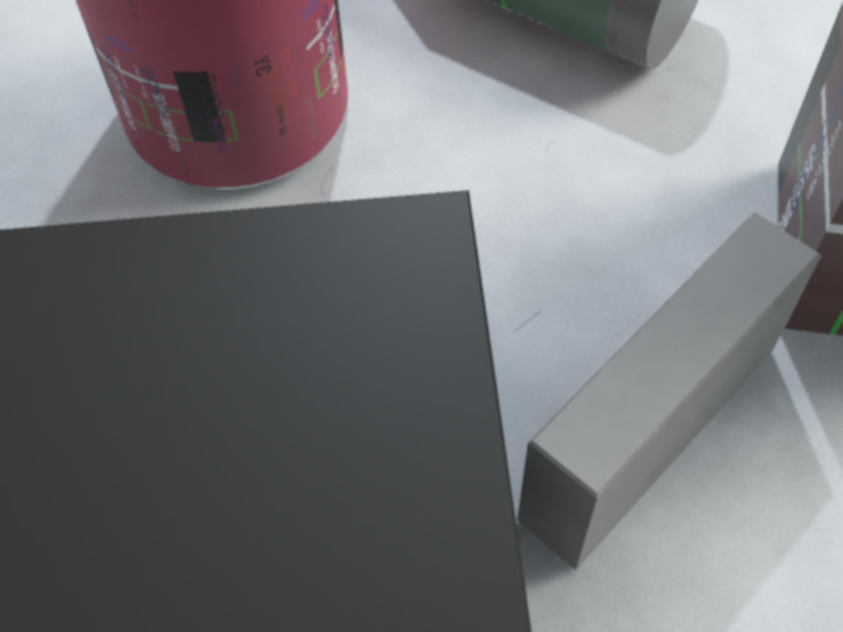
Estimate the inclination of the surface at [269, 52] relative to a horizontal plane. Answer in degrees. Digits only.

90

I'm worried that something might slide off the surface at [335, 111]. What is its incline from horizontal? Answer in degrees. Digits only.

90

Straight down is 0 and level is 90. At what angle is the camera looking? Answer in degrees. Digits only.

32

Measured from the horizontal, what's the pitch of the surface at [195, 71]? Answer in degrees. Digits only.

90

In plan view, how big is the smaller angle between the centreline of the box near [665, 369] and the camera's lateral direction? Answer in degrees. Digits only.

46

